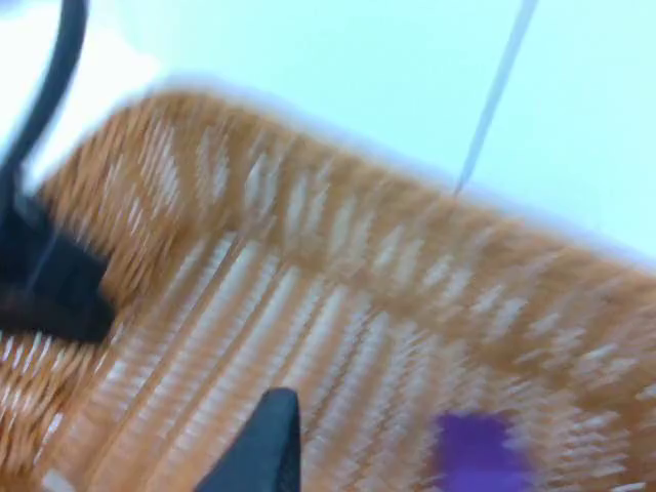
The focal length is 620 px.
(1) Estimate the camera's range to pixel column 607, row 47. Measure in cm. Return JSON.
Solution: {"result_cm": 40.2}
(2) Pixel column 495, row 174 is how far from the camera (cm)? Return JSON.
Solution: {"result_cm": 53.0}
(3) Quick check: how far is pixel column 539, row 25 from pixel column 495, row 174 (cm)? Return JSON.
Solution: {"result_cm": 13.9}
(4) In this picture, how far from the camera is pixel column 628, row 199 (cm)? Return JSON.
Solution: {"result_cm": 47.2}
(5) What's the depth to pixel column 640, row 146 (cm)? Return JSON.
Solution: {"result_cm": 43.7}
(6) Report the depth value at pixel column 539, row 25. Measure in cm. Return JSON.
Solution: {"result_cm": 41.9}
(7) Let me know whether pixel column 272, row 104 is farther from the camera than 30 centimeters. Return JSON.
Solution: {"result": true}
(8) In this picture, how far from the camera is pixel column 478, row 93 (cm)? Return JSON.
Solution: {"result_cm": 48.4}
